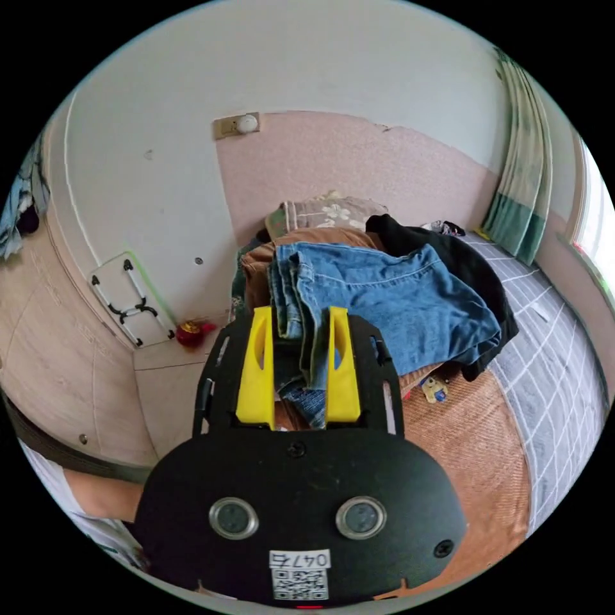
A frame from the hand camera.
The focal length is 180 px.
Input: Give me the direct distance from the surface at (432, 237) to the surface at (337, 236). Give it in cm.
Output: about 23.9 centimeters
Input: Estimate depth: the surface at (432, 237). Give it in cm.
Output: about 35.6 centimeters
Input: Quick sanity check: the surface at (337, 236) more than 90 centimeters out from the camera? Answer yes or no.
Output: no
